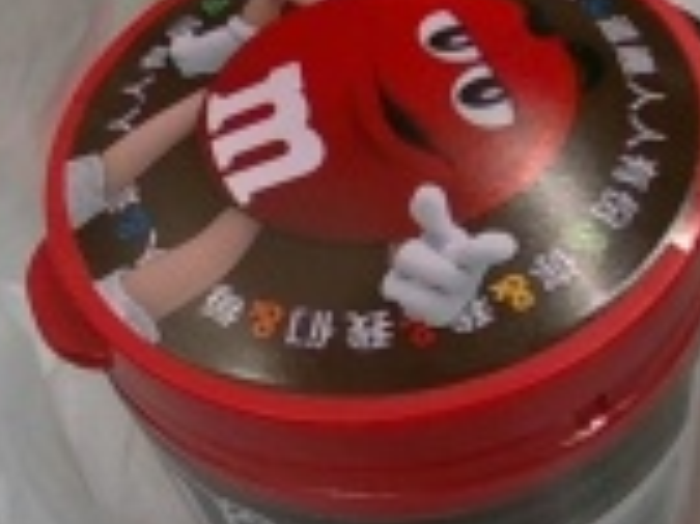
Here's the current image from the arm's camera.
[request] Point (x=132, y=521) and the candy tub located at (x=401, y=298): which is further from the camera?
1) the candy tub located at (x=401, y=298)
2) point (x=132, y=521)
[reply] 2
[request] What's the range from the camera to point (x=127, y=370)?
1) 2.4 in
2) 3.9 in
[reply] 2
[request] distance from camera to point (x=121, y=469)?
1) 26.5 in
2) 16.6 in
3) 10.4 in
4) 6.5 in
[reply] 4
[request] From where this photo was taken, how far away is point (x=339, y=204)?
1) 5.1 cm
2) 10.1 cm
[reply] 2
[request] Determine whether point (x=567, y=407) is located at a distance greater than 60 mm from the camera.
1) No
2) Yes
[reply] 2
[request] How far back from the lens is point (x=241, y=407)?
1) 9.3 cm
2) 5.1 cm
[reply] 1
